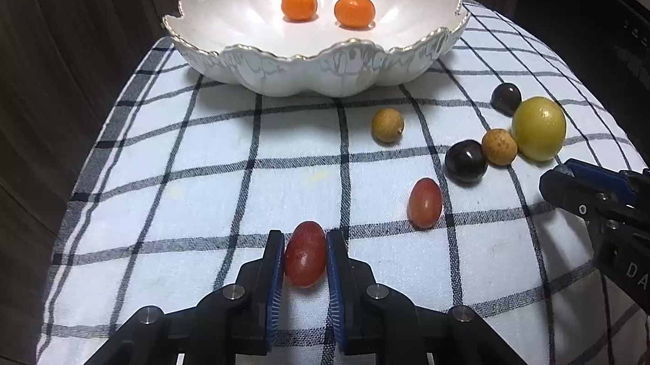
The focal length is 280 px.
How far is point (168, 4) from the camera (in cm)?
56.7
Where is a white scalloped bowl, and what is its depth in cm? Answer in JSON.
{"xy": [234, 35], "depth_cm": 28.6}
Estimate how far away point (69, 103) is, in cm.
65.2
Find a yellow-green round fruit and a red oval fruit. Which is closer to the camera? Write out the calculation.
Yellow-green round fruit: pixel (538, 121), depth ≈ 14.5 cm
Red oval fruit: pixel (306, 247), depth ≈ 11.9 cm
Compare the depths: 11.9 < 14.5
Answer: red oval fruit
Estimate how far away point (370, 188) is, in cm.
16.5
